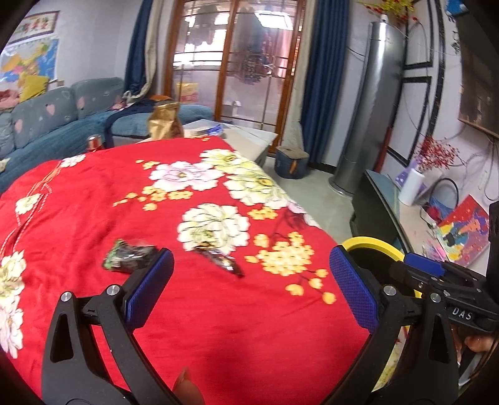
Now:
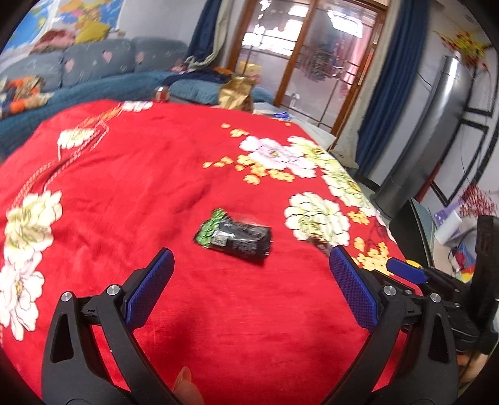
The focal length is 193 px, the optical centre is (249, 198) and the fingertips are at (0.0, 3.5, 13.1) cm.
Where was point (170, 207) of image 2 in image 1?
[85, 245]
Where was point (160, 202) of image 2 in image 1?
[82, 242]
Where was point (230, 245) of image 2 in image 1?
[122, 266]
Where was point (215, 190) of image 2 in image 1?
[119, 224]
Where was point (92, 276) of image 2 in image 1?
[47, 303]
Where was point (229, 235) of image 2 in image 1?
[122, 258]
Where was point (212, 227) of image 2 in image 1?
[113, 254]
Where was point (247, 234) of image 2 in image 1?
[134, 255]
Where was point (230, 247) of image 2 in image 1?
[123, 267]
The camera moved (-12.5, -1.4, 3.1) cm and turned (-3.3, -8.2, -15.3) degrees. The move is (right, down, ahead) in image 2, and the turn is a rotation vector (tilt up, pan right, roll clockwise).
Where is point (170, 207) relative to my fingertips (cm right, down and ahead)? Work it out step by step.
Same point in image 1: (85, 245)
Lens distortion: too large to triangulate
Depth by eye ≈ 20.2 cm
Right of the camera ≈ -8.7 cm
Down from the camera ≈ 0.9 cm
Offset = (right, down, depth) − fingertips = (-8.7, 0.9, 20.2) − (0.0, 3.5, 13.1) = (-8.7, -2.6, 7.1) cm
Would the fingertips close on that exact spot? no
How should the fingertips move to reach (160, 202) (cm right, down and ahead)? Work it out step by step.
Same point in image 1: (82, 242)
Lens distortion: too large to triangulate
Depth by eye ≈ 20.2 cm
Right of the camera ≈ -10.1 cm
Down from the camera ≈ 0.4 cm
Offset = (right, down, depth) − fingertips = (-10.1, 0.4, 20.2) − (0.0, 3.5, 13.1) = (-10.1, -3.1, 7.1) cm
Would the fingertips close on that exact spot? no
